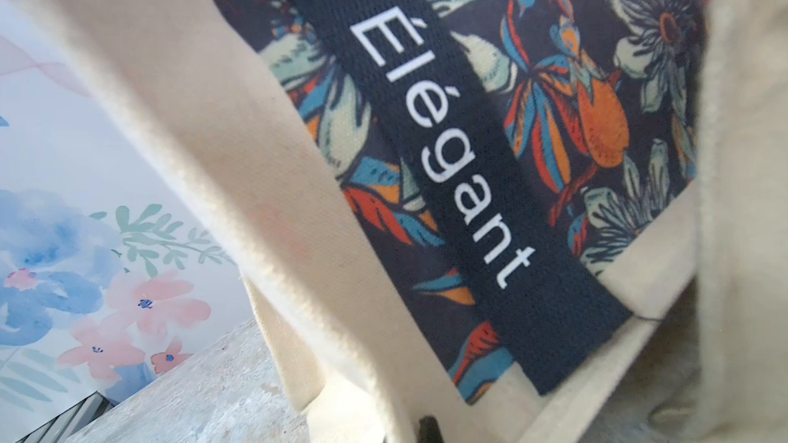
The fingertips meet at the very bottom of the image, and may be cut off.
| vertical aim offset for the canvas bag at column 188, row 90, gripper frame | Up 0.085 meters |
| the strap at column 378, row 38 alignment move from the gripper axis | Left 0.016 meters, up 0.097 meters |
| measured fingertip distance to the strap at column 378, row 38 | 0.114 meters |
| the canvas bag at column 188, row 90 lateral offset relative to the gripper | Left 0.057 meters |
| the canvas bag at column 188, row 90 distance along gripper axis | 0.021 meters |
